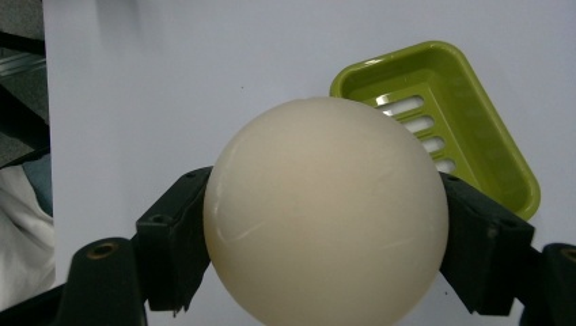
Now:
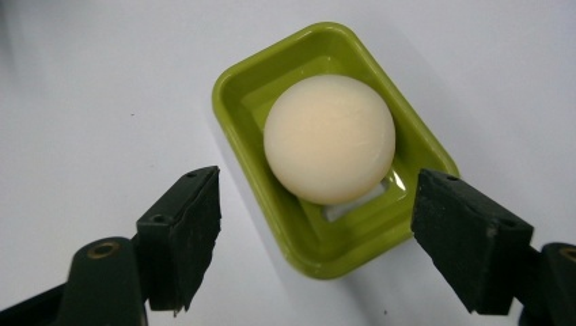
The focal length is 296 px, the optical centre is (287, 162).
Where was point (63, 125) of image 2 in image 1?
[181, 86]
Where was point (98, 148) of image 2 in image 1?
[211, 111]
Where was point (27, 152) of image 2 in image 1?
[148, 103]
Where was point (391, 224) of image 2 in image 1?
hidden
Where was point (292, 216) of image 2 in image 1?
hidden
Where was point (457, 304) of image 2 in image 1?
hidden
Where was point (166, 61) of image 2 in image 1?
[277, 47]
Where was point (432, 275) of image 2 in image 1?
hidden
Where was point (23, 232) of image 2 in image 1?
[142, 169]
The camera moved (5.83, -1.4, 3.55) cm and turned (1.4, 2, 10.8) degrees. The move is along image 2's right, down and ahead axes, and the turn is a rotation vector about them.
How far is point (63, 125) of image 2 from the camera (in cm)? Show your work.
In image 1: (181, 86)
Lens distortion: small
Corrected for the turn = (181, 86) rotated by (-1.4, -2, -10.8) degrees = (158, 115)
Disparity in x = 158 - 63 = 95 px
Pixels from centre = 158 - 287 = -129 px
Depth = (focal length * move right - pixels from centre * move ahead) / disparity = (296 * 5.83 - (-129) * 3.55) / 95 = (1725.68 - (-457.95)) / 95 = 2183.63 / 95 = 23.0 cm
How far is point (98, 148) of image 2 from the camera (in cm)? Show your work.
In image 1: (211, 111)
Lens distortion: small
Corrected for the turn = (211, 111) rotated by (-1.4, -2, -10.8) degrees = (193, 134)
Disparity in x = 193 - 98 = 95 px
Pixels from centre = 193 - 287 = -94 px
Depth = (focal length * move right - pixels from centre * move ahead) / disparity = (296 * 5.83 - (-94) * 3.55) / 95 = (1725.68 - (-333.7)) / 95 = 2059.38 / 95 = 21.7 cm
